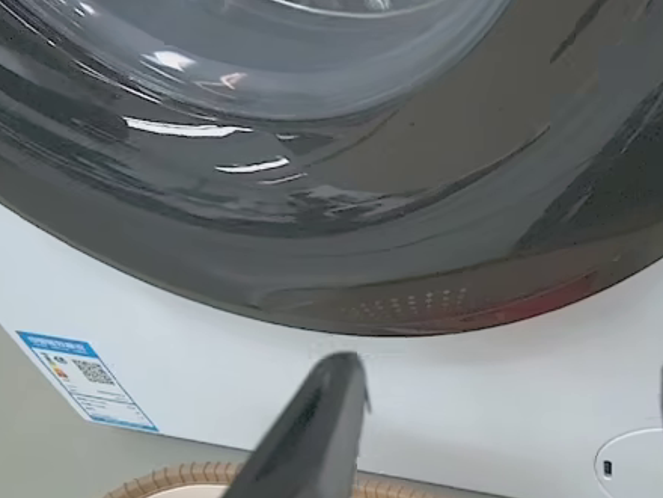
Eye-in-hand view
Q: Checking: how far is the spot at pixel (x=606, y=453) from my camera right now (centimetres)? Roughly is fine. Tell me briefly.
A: Approximately 45 cm.
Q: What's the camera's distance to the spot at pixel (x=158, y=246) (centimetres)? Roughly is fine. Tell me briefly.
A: Somewhere near 41 cm.
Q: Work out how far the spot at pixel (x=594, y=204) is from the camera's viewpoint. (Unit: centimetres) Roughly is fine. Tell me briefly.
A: The spot at pixel (x=594, y=204) sits about 29 cm away.
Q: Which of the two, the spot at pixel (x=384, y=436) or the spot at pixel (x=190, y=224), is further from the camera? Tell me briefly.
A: Probably the spot at pixel (x=384, y=436).
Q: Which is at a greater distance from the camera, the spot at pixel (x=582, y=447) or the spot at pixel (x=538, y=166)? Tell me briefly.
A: Looks like the spot at pixel (x=582, y=447).
